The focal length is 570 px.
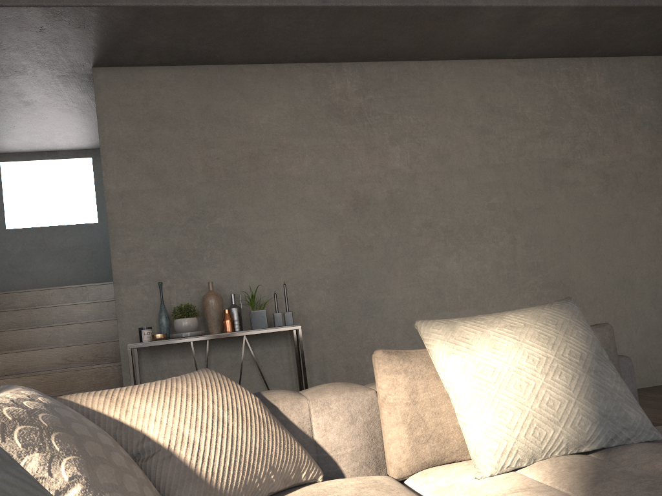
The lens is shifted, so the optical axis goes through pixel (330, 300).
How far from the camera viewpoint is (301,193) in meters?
4.18

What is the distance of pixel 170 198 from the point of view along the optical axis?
3991mm

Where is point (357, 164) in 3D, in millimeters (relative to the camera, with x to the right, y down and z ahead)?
(196, -1019, 4274)

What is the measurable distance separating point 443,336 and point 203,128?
3.04m

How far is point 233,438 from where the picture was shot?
4.33 feet

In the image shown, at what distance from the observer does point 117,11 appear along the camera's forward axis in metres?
3.34

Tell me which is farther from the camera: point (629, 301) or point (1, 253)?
point (1, 253)

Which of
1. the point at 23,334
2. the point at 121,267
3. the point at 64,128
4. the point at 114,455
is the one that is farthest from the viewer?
the point at 64,128

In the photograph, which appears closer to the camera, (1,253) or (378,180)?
(378,180)

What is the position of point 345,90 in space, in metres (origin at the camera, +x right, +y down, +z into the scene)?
(0.11, -1.58, 4.30)

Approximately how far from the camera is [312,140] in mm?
4222

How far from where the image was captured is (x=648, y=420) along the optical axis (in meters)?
1.49

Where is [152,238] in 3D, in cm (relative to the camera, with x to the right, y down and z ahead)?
(-124, -43, 395)

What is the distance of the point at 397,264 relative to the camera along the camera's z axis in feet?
14.0

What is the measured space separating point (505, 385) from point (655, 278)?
12.9 feet

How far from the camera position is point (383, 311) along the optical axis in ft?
13.9

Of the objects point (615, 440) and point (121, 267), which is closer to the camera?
point (615, 440)

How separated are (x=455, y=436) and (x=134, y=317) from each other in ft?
9.30

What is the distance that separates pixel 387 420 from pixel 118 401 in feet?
2.41

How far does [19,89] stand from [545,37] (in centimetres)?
389

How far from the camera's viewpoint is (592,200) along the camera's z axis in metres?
4.64

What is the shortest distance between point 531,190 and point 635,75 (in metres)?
1.43

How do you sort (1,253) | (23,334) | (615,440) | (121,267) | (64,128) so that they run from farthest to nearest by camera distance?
1. (1,253)
2. (64,128)
3. (23,334)
4. (121,267)
5. (615,440)
